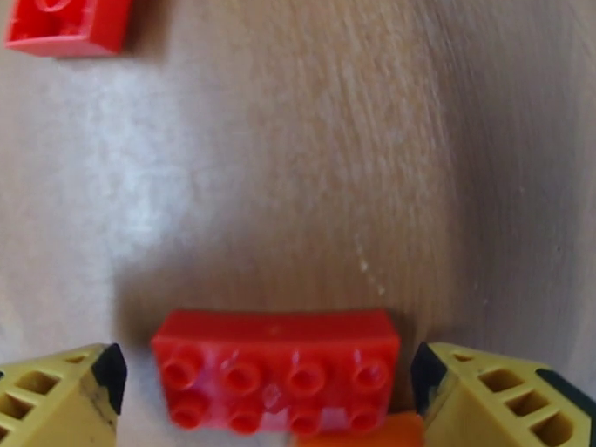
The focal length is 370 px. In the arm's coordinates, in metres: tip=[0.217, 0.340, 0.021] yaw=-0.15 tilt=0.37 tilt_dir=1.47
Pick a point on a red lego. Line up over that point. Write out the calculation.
Red lego: at (278, 383)
Going straight down, the gripper lands at: (285, 367)
Error right in the picture ~ -0.002 m
Error up in the picture ~ -0.001 m
Picture right, in the arm's axes = (cos(yaw), sin(yaw)) = (cos(-0.15), sin(-0.15)) = (0.989, -0.149)
Picture up, in the arm's axes = (-sin(yaw), cos(yaw)) = (0.149, 0.989)
Move = error right * picture right + error up * picture up = -0.002 * (0.989, -0.149) + (-0.001) * (0.149, 0.989) = (-0.002, -0.001) m
New position = tip + move = (0.217, 0.340) + (-0.002, -0.001) = (0.215, 0.339) m
Distance to move = sqrt((-0.002)**2 + (-0.001)**2) = 0.002 m
Lined up before moving (within 0.02 m)? 0.002 < 0.02, so yes
